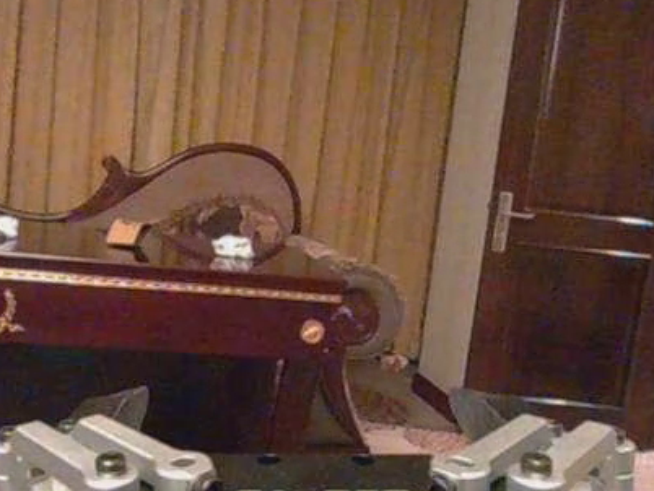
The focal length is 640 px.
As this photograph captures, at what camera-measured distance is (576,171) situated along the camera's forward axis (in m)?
2.58

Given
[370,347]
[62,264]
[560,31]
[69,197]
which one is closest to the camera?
[62,264]

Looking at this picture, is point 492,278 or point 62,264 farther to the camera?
point 492,278

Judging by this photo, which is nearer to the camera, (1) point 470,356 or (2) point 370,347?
(2) point 370,347

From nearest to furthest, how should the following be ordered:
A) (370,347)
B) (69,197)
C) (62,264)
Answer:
(62,264) → (370,347) → (69,197)

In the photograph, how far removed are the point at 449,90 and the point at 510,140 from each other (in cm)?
99.6

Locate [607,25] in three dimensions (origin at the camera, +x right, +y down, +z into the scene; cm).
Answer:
(106.6, -84.3, 253.1)

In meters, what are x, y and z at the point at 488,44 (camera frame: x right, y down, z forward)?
(0.682, -0.854, 2.778)

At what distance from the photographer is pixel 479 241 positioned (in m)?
2.71

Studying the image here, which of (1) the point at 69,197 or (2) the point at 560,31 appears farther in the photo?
(1) the point at 69,197

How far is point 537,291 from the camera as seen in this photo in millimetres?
2621

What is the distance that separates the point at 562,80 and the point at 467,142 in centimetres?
48.1

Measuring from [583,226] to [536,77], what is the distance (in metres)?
0.61

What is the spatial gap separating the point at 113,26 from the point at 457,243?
188.9 centimetres

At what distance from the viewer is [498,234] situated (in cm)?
258.2

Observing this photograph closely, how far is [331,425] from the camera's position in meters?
1.97

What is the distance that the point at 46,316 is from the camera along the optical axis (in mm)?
1013

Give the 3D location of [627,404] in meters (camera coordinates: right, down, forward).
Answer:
(1.221, 0.651, 2.698)

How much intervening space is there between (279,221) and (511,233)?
3.016ft

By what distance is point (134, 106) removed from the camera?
9.845ft

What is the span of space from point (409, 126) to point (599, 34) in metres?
1.09

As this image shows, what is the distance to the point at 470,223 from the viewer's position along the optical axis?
9.185 ft

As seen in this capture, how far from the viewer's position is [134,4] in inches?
116.10
